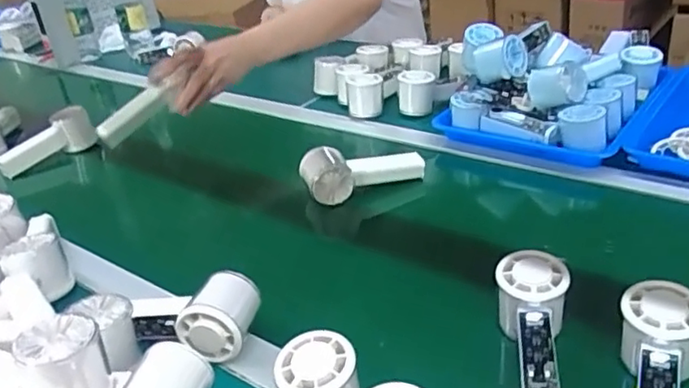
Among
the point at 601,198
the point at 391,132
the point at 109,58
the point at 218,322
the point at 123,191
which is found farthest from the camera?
the point at 109,58

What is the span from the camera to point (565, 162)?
2.517 ft

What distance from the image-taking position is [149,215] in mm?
1050

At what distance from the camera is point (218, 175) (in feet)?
3.303

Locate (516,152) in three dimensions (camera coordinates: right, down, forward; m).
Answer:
(0.226, -0.055, 0.805)

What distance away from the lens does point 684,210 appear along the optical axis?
685 mm

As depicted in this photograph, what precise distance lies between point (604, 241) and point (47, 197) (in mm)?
878

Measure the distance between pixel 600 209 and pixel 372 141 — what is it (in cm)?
34.6

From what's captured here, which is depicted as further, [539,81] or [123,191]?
[123,191]

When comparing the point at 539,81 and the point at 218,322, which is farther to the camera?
the point at 539,81

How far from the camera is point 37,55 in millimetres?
1650

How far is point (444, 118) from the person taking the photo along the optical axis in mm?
890

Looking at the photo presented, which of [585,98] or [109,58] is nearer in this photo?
[585,98]

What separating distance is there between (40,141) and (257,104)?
36.1 centimetres

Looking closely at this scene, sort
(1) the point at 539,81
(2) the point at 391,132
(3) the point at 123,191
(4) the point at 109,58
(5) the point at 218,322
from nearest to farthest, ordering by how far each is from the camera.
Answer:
(5) the point at 218,322 → (1) the point at 539,81 → (2) the point at 391,132 → (3) the point at 123,191 → (4) the point at 109,58

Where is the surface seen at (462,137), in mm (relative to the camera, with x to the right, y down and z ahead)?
(164, -79, 848)

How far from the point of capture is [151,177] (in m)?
1.025

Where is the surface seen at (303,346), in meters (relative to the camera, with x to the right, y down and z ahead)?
(-0.029, 0.110, 0.451)

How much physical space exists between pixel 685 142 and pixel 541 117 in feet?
0.578

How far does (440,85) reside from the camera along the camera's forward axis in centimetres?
98.7

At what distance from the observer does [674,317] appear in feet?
1.457

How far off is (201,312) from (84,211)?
63.7 centimetres

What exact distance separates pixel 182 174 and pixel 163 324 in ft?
1.672
